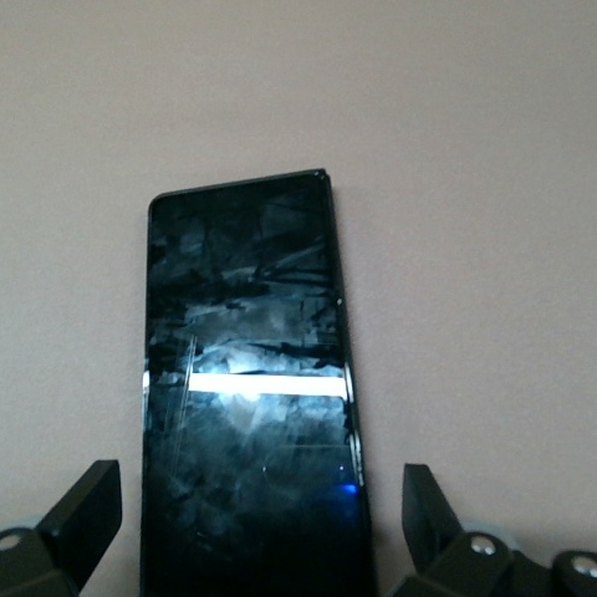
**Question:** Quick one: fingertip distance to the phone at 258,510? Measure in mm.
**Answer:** 15mm

